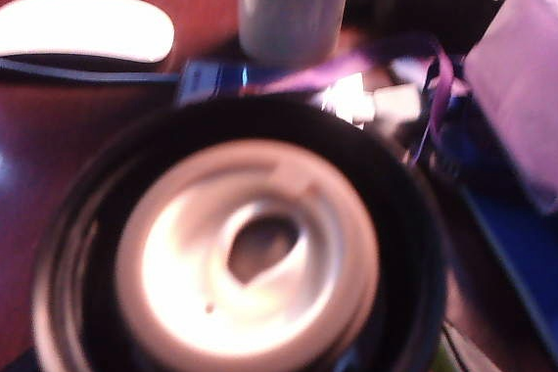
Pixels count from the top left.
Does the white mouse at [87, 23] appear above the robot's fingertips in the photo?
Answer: yes
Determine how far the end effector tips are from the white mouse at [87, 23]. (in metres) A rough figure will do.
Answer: about 0.24 m
